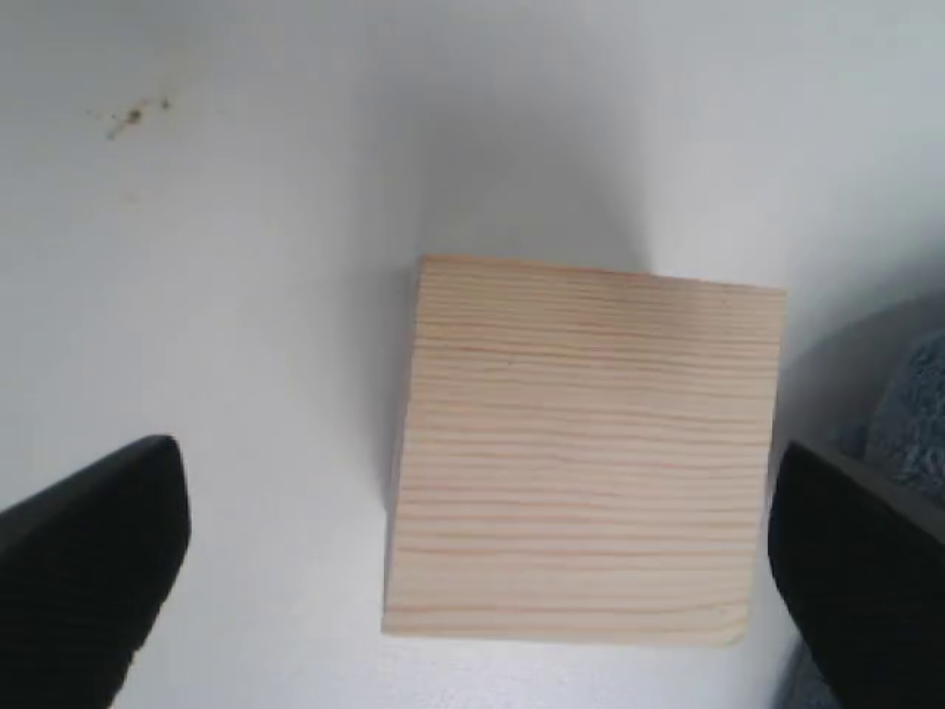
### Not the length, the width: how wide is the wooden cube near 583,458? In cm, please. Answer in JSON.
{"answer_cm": 7.6}

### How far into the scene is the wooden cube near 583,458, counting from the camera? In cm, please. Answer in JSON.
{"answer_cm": 15.0}

